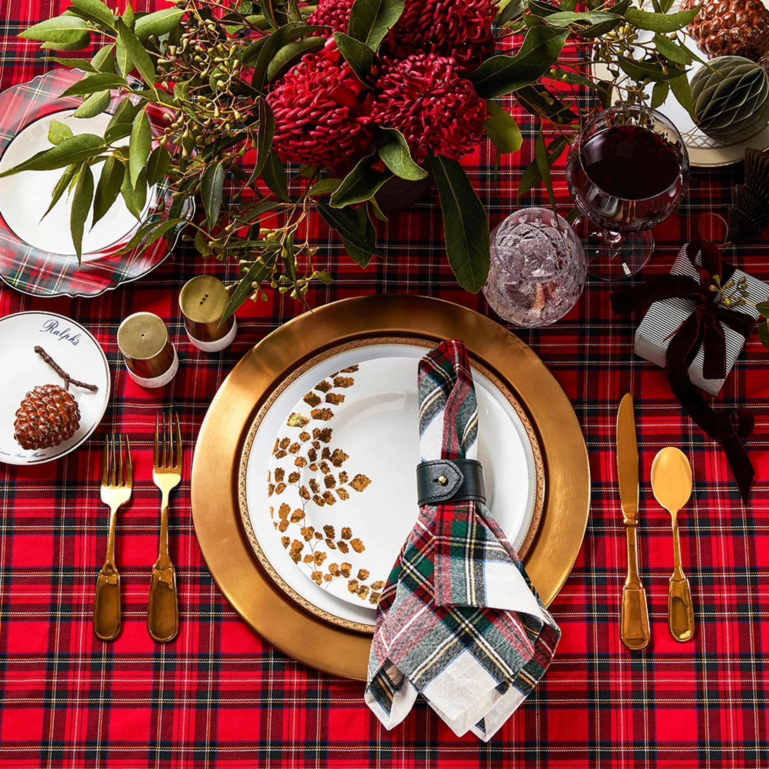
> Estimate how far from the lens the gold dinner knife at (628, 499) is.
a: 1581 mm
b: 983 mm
b
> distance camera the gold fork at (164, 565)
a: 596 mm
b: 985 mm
b
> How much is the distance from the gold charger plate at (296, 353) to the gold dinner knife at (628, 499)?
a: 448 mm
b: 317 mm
b
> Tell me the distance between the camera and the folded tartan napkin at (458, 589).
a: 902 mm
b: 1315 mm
a
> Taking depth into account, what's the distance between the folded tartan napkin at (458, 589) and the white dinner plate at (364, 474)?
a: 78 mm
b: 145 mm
b
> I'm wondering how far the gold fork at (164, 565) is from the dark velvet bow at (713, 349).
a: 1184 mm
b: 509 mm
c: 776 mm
b
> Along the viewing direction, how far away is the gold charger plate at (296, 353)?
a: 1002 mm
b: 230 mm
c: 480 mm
a
